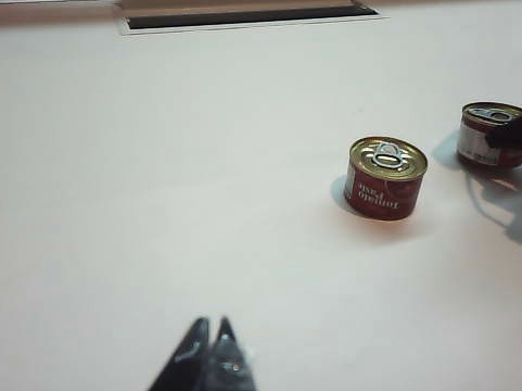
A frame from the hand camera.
The side-to-side move that centers the gripper on the can at [387, 167] is 3.7 inches right.
Seen from the camera, the can at [387, 167] lies at a depth of 13.3 inches.
